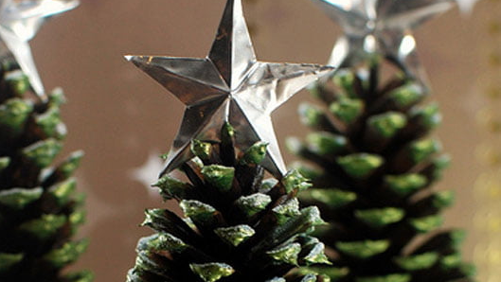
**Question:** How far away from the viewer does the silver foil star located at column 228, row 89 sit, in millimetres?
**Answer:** 413

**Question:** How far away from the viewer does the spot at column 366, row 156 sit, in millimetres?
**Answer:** 504

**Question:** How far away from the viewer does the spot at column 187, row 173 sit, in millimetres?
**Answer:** 417

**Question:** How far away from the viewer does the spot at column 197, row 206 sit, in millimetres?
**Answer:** 403

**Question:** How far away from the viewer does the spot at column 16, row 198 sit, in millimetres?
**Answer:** 476

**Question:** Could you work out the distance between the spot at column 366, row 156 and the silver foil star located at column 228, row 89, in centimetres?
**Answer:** 10.4

